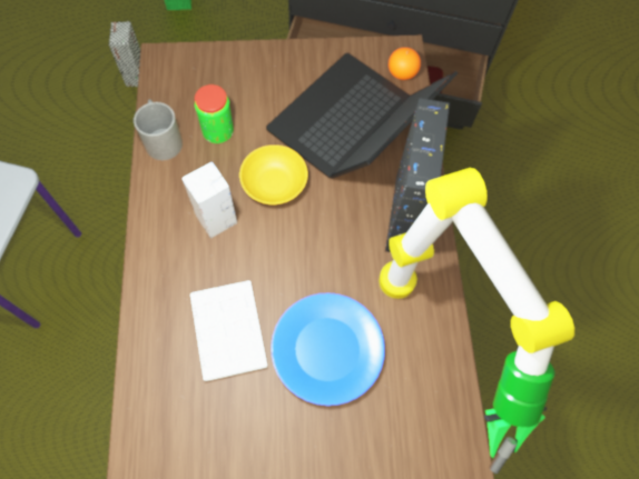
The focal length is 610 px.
I'm trying to figure out if the laptop at (347,117) or the book at (227,331) is closer to the camera. Which?

the book

Is the box at (419,166) nearer to the point the photo was taken from than the point at (322,80)?

yep

The plate at (327,349) from the laptop at (347,117), distance? Roughly is fine.

0.6 meters

